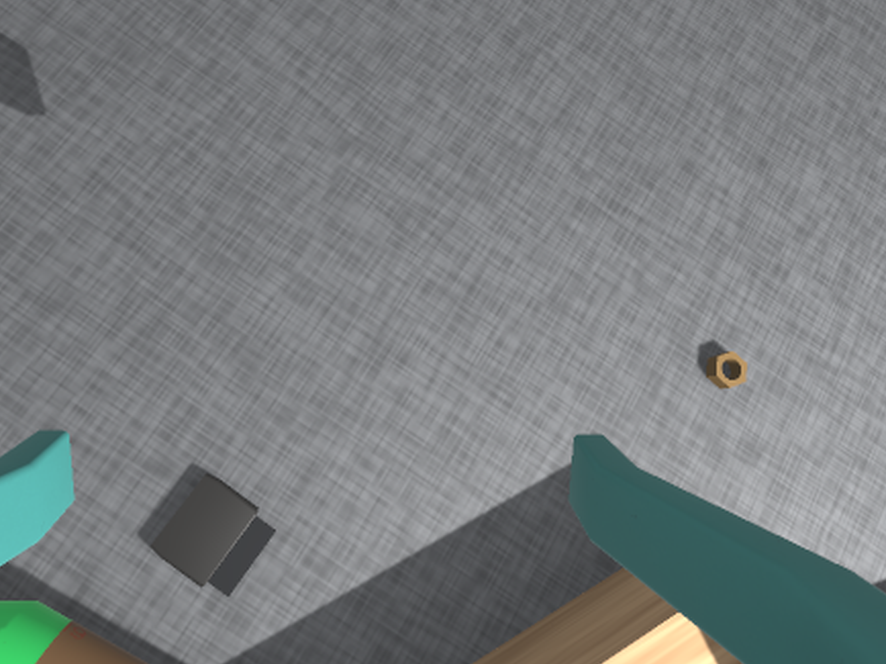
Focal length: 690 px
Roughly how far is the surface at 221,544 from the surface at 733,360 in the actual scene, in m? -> 0.254 m.
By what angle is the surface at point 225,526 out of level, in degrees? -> 0°.
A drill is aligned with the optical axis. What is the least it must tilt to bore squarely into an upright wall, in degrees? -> 74°.
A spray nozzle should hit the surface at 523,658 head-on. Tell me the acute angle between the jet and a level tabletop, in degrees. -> 0°.
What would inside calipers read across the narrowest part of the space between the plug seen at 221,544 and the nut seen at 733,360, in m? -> 0.219 m.
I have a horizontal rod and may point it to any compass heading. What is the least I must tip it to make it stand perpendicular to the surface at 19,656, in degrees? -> 44°.
